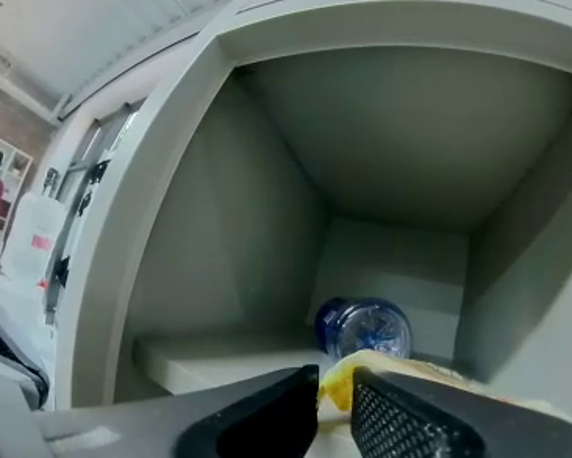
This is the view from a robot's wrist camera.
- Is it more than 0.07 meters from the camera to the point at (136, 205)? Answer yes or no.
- Yes
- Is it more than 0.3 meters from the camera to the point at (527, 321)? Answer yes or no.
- No
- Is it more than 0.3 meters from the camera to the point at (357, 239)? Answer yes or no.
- Yes
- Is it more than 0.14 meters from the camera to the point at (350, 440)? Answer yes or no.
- No
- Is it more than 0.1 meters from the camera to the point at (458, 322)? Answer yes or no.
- Yes
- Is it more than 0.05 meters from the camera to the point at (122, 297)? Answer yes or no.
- Yes
